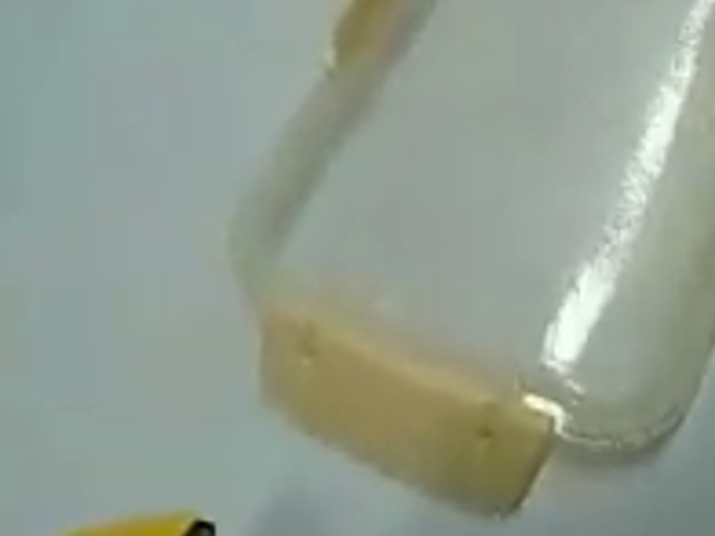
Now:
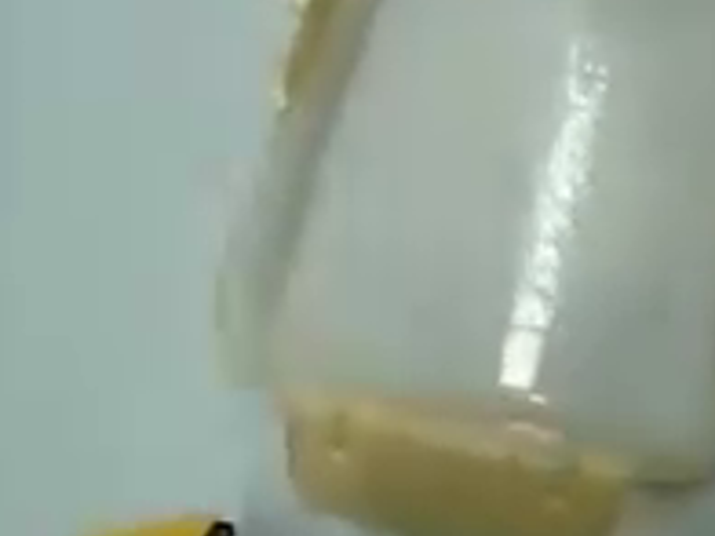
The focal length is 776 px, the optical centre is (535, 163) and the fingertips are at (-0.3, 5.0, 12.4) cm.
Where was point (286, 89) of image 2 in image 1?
[337, 53]
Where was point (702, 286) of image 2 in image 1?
[668, 279]
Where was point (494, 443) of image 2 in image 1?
[440, 373]
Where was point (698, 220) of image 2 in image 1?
[681, 228]
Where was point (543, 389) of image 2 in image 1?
[499, 339]
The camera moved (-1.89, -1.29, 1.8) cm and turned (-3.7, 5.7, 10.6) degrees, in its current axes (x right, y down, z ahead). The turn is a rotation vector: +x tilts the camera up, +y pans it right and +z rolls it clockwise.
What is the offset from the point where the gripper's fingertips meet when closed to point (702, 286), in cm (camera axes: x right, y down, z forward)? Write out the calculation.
Match in image 1: (668, 279)
Lens distortion: small
Without the rotation = (668, 279) rotated by (3.7, -5.7, -10.6) degrees = (603, 208)
Parallax in x = 603 - 702 = -99 px
Pixels from centre = 603 - 535 = 68 px
Depth = (focal length · move right - pixels from centre · move ahead) / parallax = (776 · (-1.89) - 68 · 1.8) / (-99) = (-1466.64 - 122.4) / (-99) = -1589.04 / (-99) = 16.1 cm
Right of the camera = (x - centre x) · depth / focal length = (702 - 535) · 16.1 / 776 = 3.5 cm
Down from the camera = (y - centre y) · depth / focal length = (286 - 163) · 16.1 / 776 = 2.6 cm
Offset = (right, down, depth) - fingertips = (3.5, 2.6, 16.1) - (-0.3, 5.0, 12.4) = (3.8, -2.4, 3.7) cm
Would closing now pinch that exact spot? no
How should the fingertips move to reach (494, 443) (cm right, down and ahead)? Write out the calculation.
Match in image 1: (440, 373)
Lens distortion: small
Without the rotation = (440, 373) rotated by (3.7, -5.7, -10.6) degrees = (399, 344)
Parallax in y = 344 - 443 = -99 px
Pixels from centre = 344 - 163 = 181 px
Depth = (focal length · move down - pixels from centre · move ahead) / parallax = (776 · (-1.29) - 181 · 1.8) / (-99) = (-1001.04 - 325.8) / (-99) = -1326.84 / (-99) = 13.4 cm
Right of the camera ≈ -0.8 cm
Down from the camera ≈ 5.1 cm
Offset = (right, down, depth) - fingertips = (-0.8, 5.1, 13.4) - (-0.3, 5.0, 12.4) = (-0.5, 0.1, 1.0) cm
Would closing now pinch that exact spot? maybe
